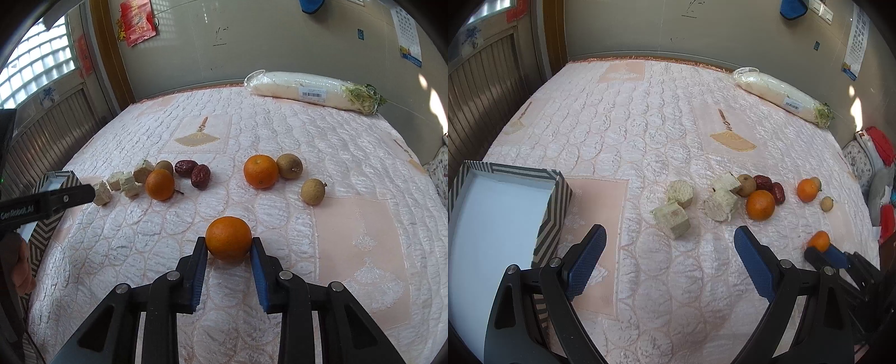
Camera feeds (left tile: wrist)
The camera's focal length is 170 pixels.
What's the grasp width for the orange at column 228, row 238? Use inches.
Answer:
1.2 inches.
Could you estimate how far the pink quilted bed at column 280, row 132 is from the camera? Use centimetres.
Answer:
24.0 centimetres.
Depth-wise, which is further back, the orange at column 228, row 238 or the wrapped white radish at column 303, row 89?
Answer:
The wrapped white radish.
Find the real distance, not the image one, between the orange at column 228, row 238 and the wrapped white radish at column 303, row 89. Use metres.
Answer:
0.344 metres.
